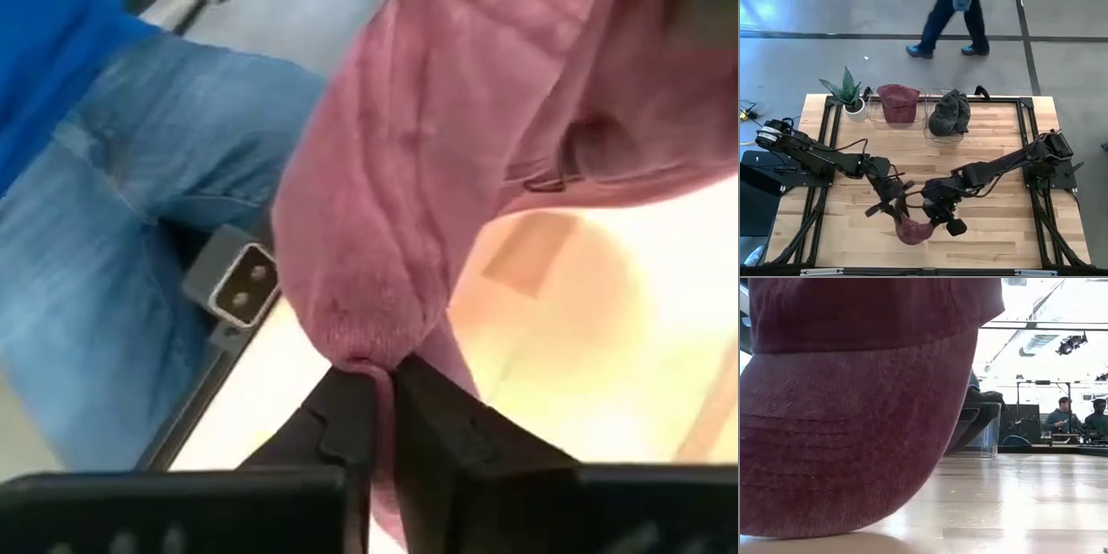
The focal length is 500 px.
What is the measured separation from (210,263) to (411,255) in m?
0.196

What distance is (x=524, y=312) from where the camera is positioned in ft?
0.896

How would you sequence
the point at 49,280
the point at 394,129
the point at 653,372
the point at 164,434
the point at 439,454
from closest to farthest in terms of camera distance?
1. the point at 439,454
2. the point at 394,129
3. the point at 653,372
4. the point at 164,434
5. the point at 49,280

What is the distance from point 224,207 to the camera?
1.752 feet

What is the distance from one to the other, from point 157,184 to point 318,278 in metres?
0.467

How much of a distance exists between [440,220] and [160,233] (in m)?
0.497

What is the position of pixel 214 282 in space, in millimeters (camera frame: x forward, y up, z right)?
(269, -3, -85)

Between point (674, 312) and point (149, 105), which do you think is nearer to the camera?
point (674, 312)

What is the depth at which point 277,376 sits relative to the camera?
29.8 cm

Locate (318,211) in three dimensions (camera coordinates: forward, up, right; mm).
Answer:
(109, 14, -11)

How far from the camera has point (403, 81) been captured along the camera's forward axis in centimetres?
10.9

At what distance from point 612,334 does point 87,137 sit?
52.2 cm

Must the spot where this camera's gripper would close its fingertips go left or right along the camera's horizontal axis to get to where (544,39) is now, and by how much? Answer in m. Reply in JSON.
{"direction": "right", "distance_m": 0.036}

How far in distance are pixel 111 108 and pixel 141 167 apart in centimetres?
8.1

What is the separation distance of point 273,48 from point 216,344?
1615 millimetres

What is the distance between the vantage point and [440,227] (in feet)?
0.358

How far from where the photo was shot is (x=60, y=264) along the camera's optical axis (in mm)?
481

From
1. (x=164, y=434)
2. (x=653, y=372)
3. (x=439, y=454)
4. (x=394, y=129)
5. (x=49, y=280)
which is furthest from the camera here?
(x=49, y=280)

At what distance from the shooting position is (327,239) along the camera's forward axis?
0.107 metres

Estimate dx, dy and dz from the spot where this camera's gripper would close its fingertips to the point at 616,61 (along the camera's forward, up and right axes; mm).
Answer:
(20, 72, 59)

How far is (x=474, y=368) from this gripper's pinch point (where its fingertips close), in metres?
0.171

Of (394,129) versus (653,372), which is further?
(653,372)

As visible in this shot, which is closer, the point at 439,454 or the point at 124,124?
the point at 439,454

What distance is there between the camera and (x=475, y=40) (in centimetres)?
11.0

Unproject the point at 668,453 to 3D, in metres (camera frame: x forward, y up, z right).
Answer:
(0.232, -0.079, 0.133)

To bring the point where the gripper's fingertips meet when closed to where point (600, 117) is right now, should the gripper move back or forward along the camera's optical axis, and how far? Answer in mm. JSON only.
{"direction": "forward", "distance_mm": 30}

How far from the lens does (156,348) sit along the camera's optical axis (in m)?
0.485
